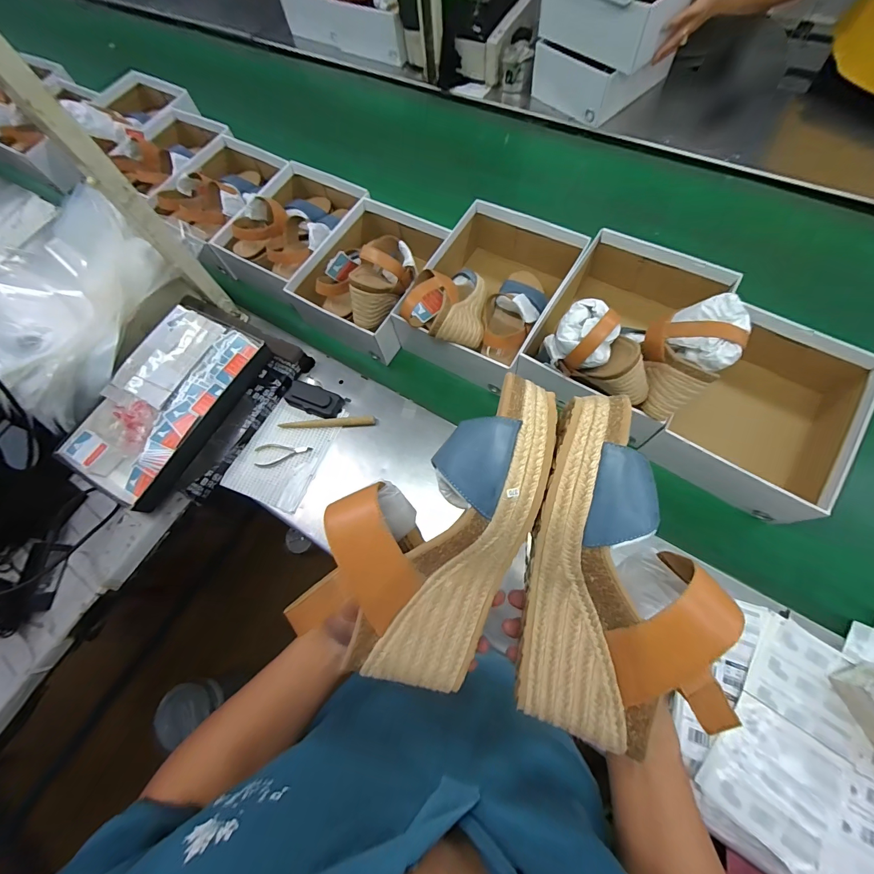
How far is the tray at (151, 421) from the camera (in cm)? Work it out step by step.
Opposite edges: (233, 326), (105, 494)
Real size ≈ 37.7 cm
Apparent size = √((233 - 105)² + (494 - 326)²) = 211 px
Focal length ≈ 380 px
Depth = focal length × real size / apparent size = 380 × 37.7 / 211 = 67.9 cm
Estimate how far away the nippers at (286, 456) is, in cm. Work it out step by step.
Opposite edges: (254, 451), (312, 451)
Real size ≈ 10.2 cm
Apparent size = 312 - 254 = 58 px
Depth = focal length × real size / apparent size = 380 × 10.2 / 58 = 66.8 cm
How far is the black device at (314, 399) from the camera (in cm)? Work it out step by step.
Opposite edges: (288, 388), (341, 411)
Real size ≈ 10.7 cm
Apparent size = √((341 - 288)² + (411 - 388)²) = 58 px
Depth = focal length × real size / apparent size = 380 × 10.7 / 58 = 70.1 cm
